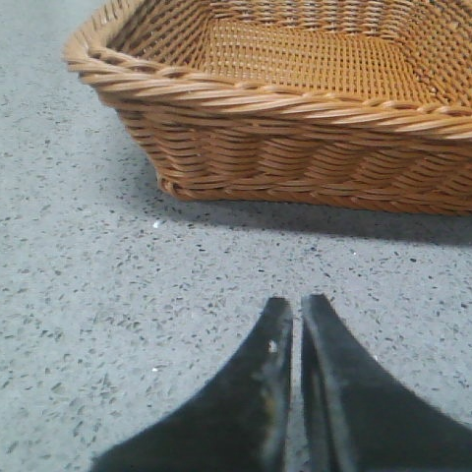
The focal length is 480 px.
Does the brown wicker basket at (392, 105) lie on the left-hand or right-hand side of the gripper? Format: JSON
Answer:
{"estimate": "right"}
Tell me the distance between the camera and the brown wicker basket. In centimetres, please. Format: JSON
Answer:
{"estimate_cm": 18.6}
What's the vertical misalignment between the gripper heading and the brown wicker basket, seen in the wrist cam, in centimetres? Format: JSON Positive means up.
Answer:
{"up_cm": 4.6}
